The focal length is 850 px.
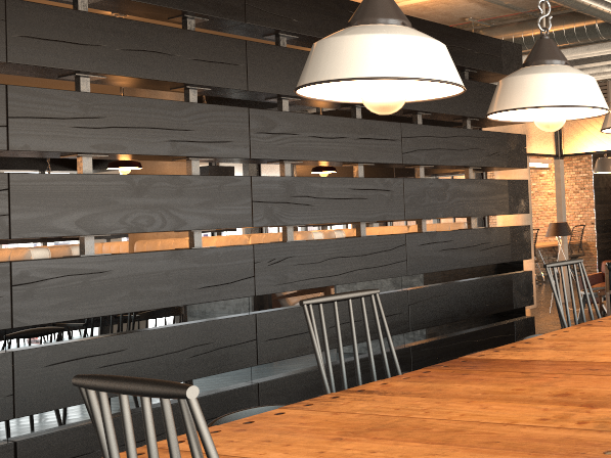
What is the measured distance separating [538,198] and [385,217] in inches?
498

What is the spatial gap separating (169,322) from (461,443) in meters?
3.29

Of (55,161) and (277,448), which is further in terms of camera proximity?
(55,161)

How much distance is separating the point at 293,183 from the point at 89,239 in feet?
3.73

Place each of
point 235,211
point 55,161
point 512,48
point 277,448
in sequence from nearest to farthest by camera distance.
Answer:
1. point 277,448
2. point 235,211
3. point 512,48
4. point 55,161

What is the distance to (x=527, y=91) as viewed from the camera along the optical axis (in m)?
2.27

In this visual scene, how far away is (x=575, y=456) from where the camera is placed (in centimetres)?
163

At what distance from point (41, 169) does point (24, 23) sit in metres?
6.60

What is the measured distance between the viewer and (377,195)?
5928 millimetres

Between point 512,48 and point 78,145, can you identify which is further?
point 512,48

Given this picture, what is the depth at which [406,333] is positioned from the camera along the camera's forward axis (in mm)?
6155

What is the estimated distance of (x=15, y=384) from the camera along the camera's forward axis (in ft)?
14.7

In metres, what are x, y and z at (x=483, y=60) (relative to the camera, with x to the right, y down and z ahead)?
(1.30, -1.32, 6.74)

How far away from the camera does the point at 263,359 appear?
5313 millimetres

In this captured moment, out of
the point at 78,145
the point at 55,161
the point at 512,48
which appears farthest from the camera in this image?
the point at 55,161

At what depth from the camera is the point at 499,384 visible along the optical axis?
245 cm

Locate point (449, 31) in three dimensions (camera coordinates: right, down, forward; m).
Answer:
(1.00, -1.48, 6.48)

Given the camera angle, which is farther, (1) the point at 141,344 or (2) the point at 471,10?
(2) the point at 471,10

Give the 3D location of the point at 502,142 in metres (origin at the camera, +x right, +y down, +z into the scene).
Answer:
(1.48, -0.68, 6.87)

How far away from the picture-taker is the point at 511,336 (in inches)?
270

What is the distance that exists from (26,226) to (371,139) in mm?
2137

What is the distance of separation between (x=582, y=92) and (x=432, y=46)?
0.62 metres

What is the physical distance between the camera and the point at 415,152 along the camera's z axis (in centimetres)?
618
